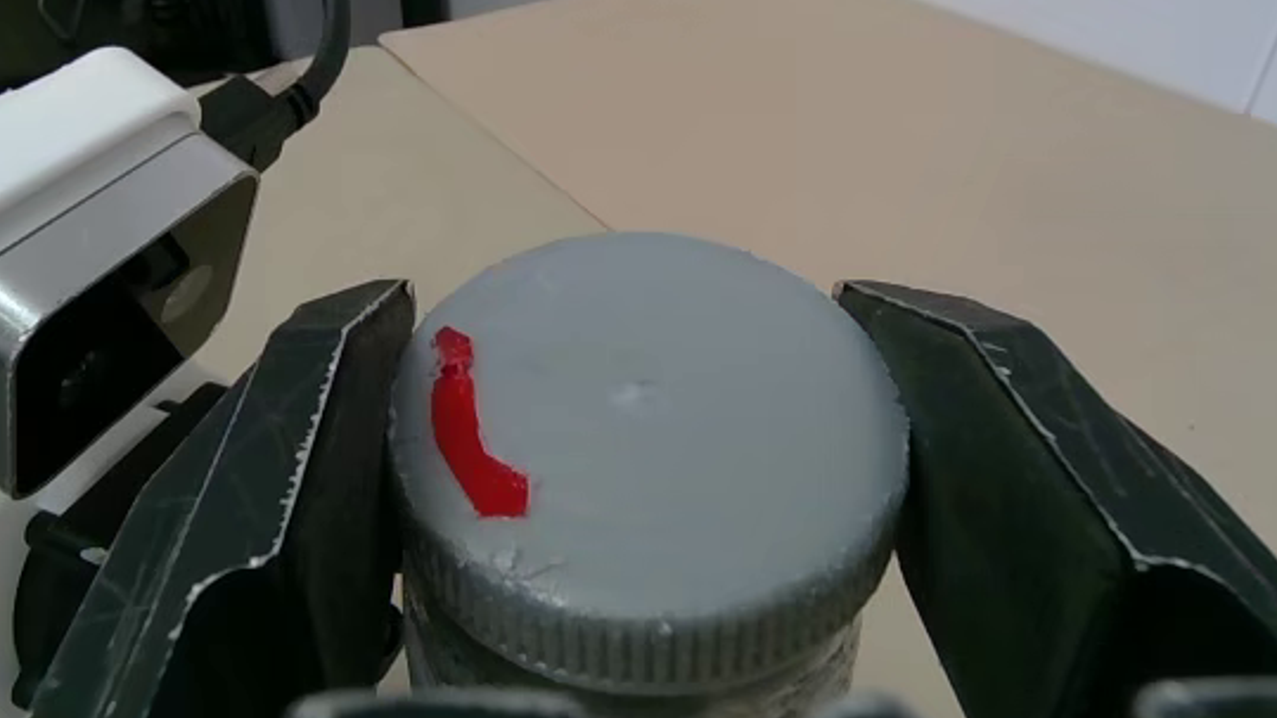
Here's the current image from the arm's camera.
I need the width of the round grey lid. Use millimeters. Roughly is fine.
43 mm.
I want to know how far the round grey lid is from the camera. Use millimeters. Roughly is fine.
79 mm.
